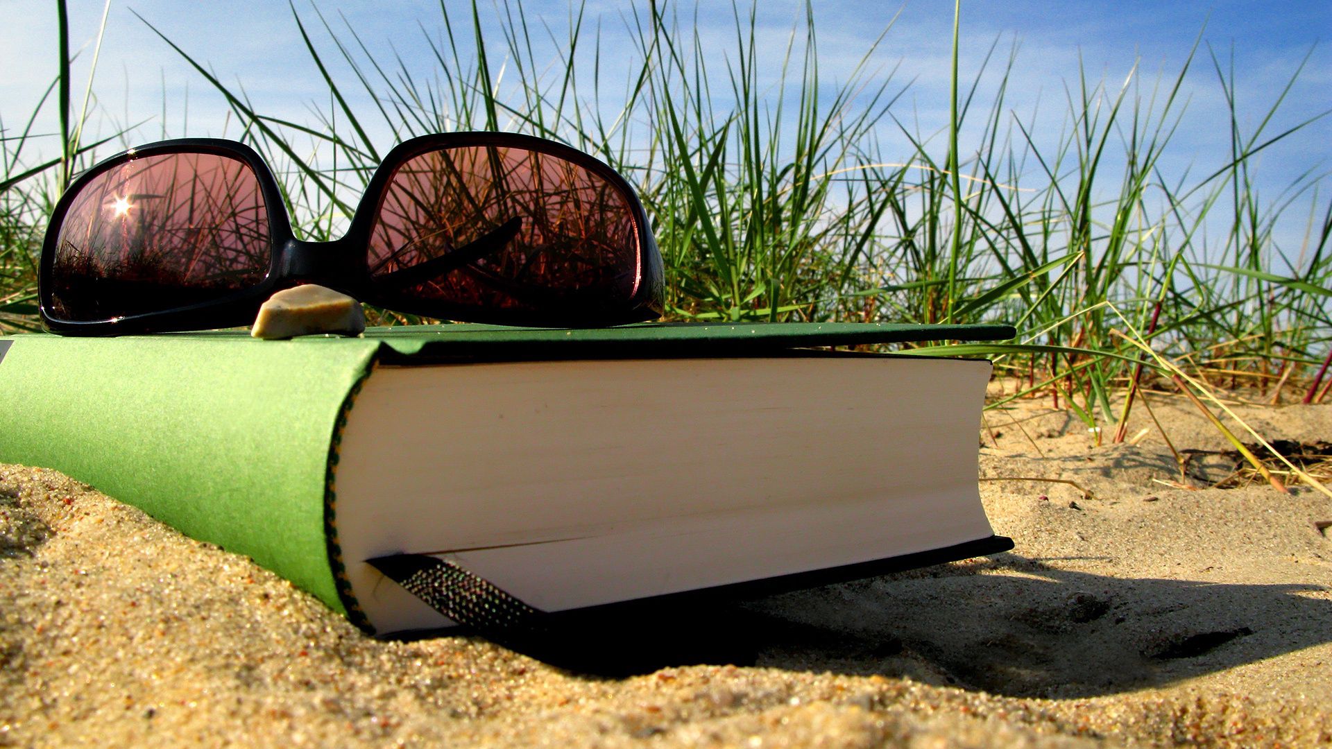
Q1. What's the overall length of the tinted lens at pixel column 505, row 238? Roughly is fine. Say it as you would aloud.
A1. Seven centimetres

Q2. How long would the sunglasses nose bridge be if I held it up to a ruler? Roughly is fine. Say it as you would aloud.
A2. Two centimetres

